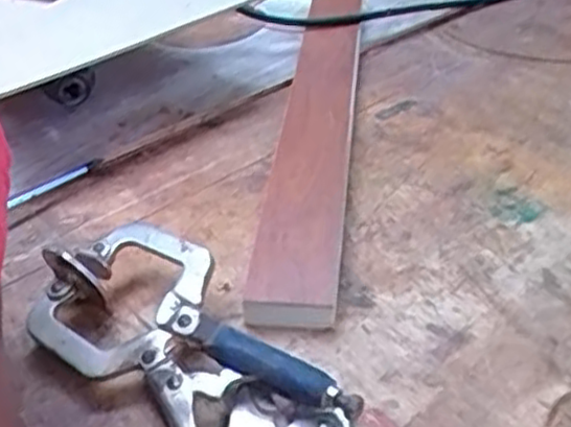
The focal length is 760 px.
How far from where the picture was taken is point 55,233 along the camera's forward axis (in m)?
0.477

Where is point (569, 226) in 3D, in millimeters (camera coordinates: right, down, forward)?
(160, 7, 450)

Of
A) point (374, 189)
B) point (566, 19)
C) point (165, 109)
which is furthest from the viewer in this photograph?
point (566, 19)

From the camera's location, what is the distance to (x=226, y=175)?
1.693 feet

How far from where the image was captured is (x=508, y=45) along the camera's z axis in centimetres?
64.6

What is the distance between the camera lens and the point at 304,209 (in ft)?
1.479

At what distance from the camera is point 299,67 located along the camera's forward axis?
0.584 metres

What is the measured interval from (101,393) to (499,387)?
185 millimetres

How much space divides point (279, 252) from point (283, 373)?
94 mm

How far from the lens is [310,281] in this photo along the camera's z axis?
0.400 metres

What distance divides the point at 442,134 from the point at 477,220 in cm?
9.5

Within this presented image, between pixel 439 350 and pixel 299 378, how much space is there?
8.4 cm

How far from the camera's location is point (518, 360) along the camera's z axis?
0.376 m

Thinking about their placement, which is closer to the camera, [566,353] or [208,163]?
[566,353]

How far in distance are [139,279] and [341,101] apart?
7.76 inches

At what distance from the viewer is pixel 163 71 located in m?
0.635

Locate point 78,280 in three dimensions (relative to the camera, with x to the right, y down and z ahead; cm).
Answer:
(-10.7, 3.5, 39.2)

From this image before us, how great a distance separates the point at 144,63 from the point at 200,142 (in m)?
0.142

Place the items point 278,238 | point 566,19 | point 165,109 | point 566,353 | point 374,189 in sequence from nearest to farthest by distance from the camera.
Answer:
point 566,353
point 278,238
point 374,189
point 165,109
point 566,19

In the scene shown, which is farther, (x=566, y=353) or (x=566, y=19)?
(x=566, y=19)

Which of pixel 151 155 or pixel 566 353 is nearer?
pixel 566 353

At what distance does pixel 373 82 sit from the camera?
60.2 cm

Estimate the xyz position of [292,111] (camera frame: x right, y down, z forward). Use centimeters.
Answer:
(0.5, -7.1, 53.1)
